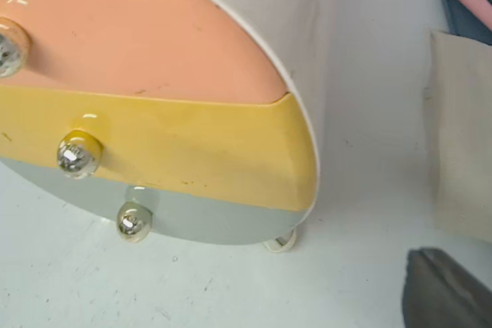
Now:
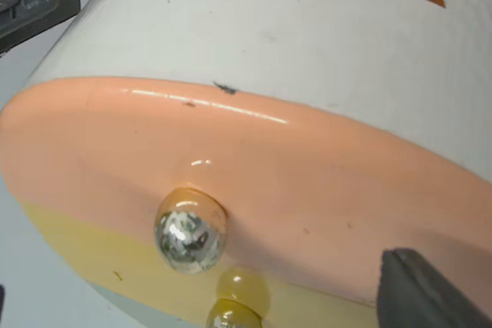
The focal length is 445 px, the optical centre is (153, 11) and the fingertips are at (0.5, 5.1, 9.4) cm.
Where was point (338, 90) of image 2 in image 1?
out of view
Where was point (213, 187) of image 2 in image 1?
[19, 17]
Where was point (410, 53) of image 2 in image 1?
out of view
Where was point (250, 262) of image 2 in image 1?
[66, 82]
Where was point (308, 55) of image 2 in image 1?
out of view
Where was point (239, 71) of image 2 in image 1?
out of view
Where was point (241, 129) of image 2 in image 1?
out of view
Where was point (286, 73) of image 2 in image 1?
out of view
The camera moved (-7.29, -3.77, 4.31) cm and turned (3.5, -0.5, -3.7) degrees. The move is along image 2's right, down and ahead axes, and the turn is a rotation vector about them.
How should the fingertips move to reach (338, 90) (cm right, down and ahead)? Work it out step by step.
In image 1: out of view, so can't triangulate
Estimated depth ~ 11.0 cm
Right of the camera ~ 4.6 cm
Down from the camera ~ 1.8 cm
Offset = (right, down, depth) - fingertips = (4.6, 1.8, 11.0) - (0.5, 5.1, 9.4) = (4.1, -3.3, 1.6) cm
Is that point where the fingertips would close? no
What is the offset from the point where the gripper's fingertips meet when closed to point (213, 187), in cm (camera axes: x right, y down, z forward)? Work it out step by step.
In image 1: (19, 17)
Lens distortion: small
With the camera's turn undone = (19, 17) rotated by (-3.5, 0.5, 3.7) degrees = (22, 36)
Shift in x = 22 - 213 = -191 px
Pixels from centre = 22 - 153 = -131 px
Depth = (focal length * move right - pixels from centre * move ahead) / shift = (445 * (-7.29) - (-131) * 4.31) / (-191) = (-3244.05 - (-564.61)) / (-191) = -2679.44 / (-191) = 14.0 cm
Right of the camera ~ 1.9 cm
Down from the camera ~ 5.2 cm
Offset = (right, down, depth) - fingertips = (1.9, 5.2, 14.0) - (0.5, 5.1, 9.4) = (1.4, 0.1, 4.6) cm
Is that point where the fingertips would close? no
